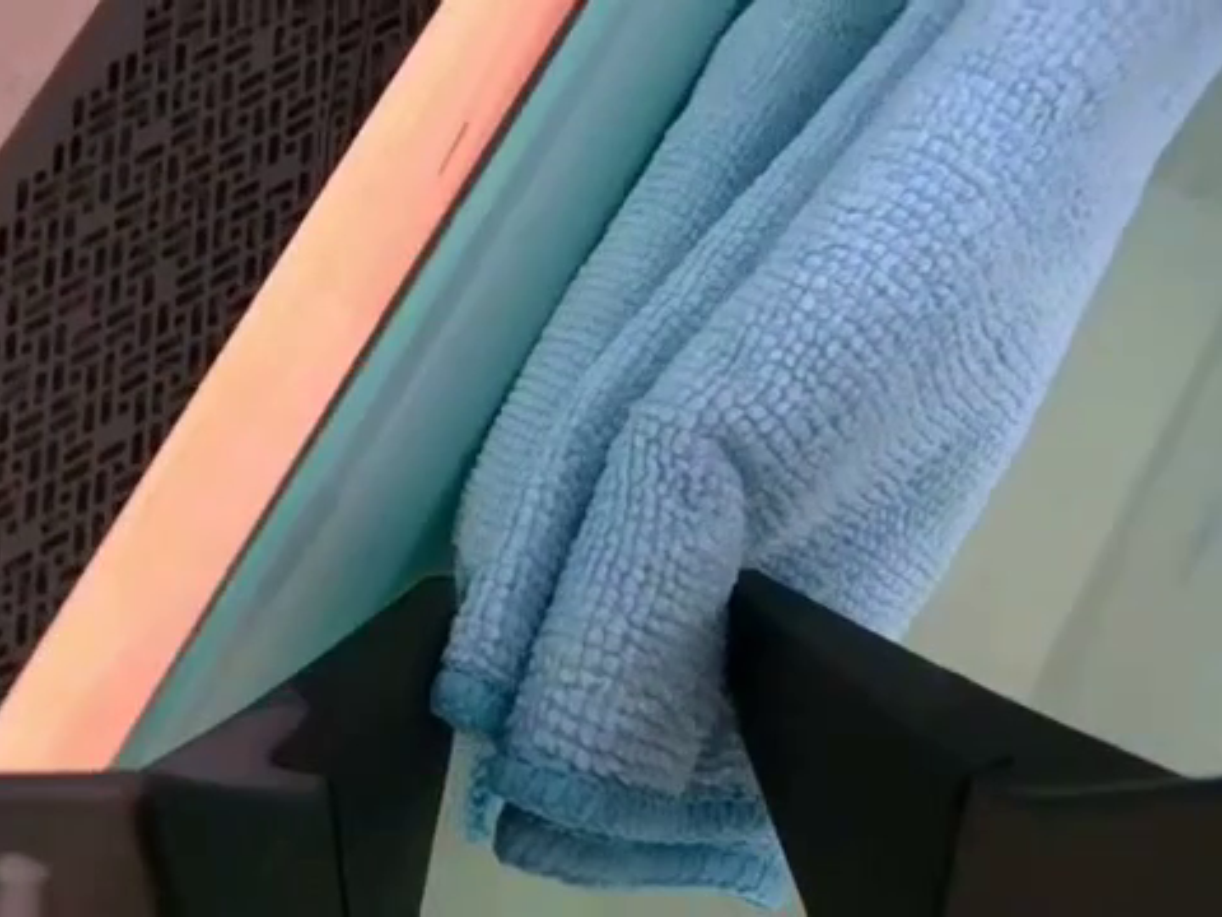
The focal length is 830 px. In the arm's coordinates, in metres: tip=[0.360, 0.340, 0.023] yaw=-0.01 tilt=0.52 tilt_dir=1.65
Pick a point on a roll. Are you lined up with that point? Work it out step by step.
Roll: pixel (808, 306)
Where the gripper would land: (584, 610)
Gap right in the picture ≈ 0.027 m
Gap up in the picture ≈ 0.035 m
Picture right, in the arm's axes = (cos(yaw), sin(yaw)) = (cos(-0.01), sin(-0.01)) = (1.000, -0.010)
Picture up, in the arm's axes = (-sin(yaw), cos(yaw)) = (0.010, 1.000)
Move = gap right × picture right + gap up × picture up = 0.027 × (1.000, -0.010) + 0.035 × (0.010, 1.000) = (0.027, 0.035) m
New position = tip + move = (0.360, 0.340) + (0.027, 0.035) = (0.387, 0.375) m
Distance to move = √(0.027² + 0.035²) = 0.044 m
Lined up (within 0.02 m)? 0.044 ≥ 0.02, so no
